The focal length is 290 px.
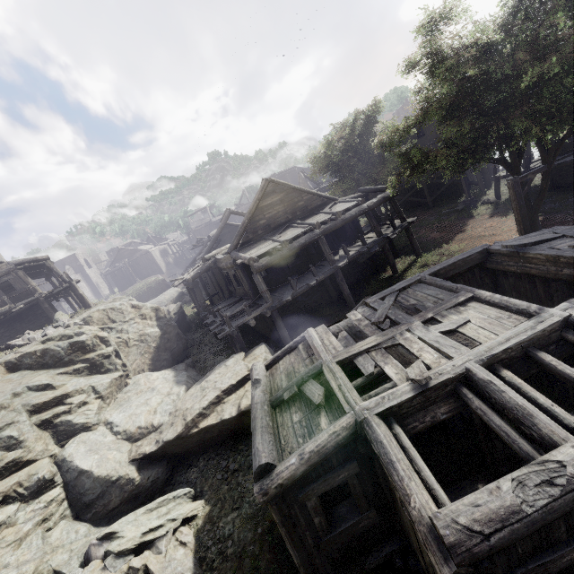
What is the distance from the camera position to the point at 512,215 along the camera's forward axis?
66.3 feet

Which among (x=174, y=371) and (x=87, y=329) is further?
(x=174, y=371)

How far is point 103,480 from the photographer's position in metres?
9.46

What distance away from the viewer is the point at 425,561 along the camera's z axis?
472 cm

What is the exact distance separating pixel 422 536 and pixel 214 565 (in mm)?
6291

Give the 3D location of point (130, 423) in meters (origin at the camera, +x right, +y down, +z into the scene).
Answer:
(-6.14, 5.37, 11.26)

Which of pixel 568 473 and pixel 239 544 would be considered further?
pixel 239 544

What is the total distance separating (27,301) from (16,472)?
51.4ft

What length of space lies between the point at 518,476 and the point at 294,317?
48.1ft

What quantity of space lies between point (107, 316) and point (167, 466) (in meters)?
10.8

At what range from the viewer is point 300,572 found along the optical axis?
6008mm

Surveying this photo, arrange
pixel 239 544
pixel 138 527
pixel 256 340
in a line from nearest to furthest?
pixel 239 544 < pixel 138 527 < pixel 256 340

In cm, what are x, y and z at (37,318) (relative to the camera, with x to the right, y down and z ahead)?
(-1932, 246, 2220)

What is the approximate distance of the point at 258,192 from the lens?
1744 centimetres

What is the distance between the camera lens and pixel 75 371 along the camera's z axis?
13328 mm

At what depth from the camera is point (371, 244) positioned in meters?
17.7

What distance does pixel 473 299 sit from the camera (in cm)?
766

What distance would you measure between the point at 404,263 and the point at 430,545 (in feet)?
60.9

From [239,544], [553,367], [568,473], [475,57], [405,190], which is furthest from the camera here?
[405,190]

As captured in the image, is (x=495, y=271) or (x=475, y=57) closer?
(x=495, y=271)

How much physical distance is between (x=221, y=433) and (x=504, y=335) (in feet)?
31.4

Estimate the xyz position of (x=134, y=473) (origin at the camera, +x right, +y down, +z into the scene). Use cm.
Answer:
(-516, 632, 974)

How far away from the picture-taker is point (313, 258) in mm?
18500
